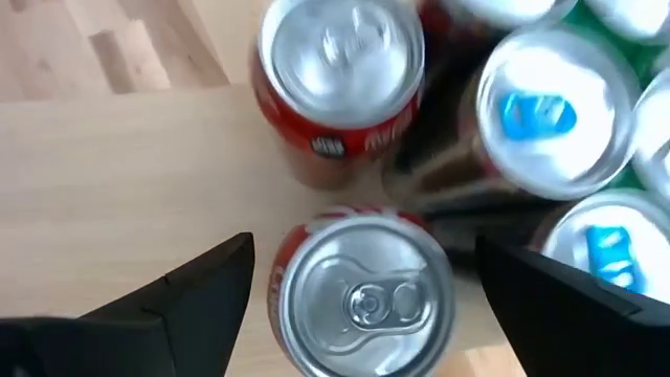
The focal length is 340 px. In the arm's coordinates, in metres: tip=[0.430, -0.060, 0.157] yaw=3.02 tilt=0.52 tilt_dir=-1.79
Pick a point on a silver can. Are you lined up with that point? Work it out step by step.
Silver can: pixel (529, 139)
Where the gripper would land: (373, 245)
Offset right in the image: about 0.045 m
Offset up in the image: about 0.033 m
Image right, in the arm's axes = (cos(yaw), sin(yaw)) = (cos(3.02), sin(3.02)) = (-0.993, 0.121)
Image up, in the arm's axes = (-sin(yaw), cos(yaw)) = (-0.121, -0.993)
Move = offset right * image right + offset up * image up = 0.045 * (-0.993, 0.121) + 0.033 * (-0.121, -0.993) = (-0.049, -0.027) m
New position = tip + move = (0.430, -0.060) + (-0.049, -0.027) = (0.381, -0.087) m
Distance to move = sqrt((-0.049)^2 + (-0.027)^2) = 0.056 m
Lined up (within 0.02 m)? 0.056 >= 0.02, so no
